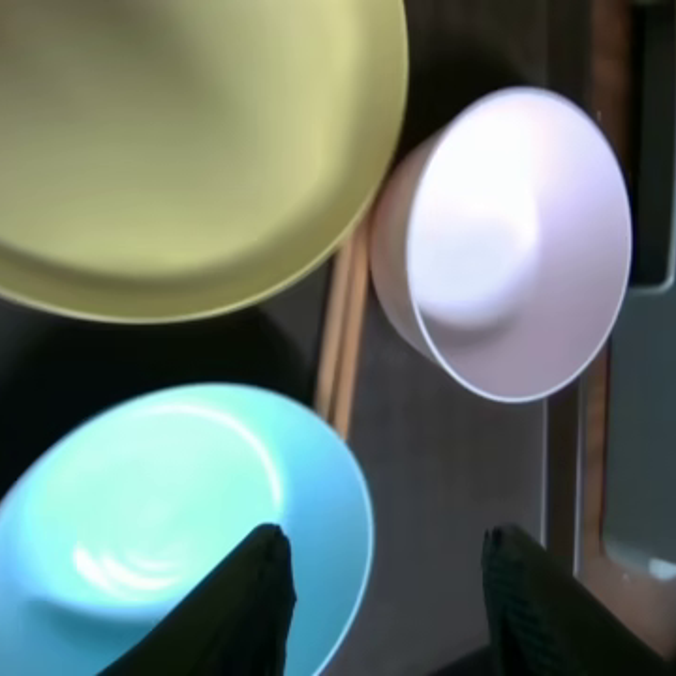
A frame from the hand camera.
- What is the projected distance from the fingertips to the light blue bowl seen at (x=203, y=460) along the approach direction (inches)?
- Roughly 4.3 inches.
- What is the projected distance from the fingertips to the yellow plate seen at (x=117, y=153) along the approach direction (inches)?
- Roughly 5.2 inches.
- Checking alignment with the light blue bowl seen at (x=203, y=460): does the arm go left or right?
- Left, as far as I can tell.
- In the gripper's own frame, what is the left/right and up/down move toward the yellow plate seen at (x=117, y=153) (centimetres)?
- To line the gripper up with the yellow plate seen at (x=117, y=153) in its own frame, it should move 8.5 centimetres to the left and 4.0 centimetres up.
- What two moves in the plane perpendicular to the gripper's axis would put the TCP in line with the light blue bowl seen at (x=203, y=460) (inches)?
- It's 2.5 inches to the left and 2.6 inches down.
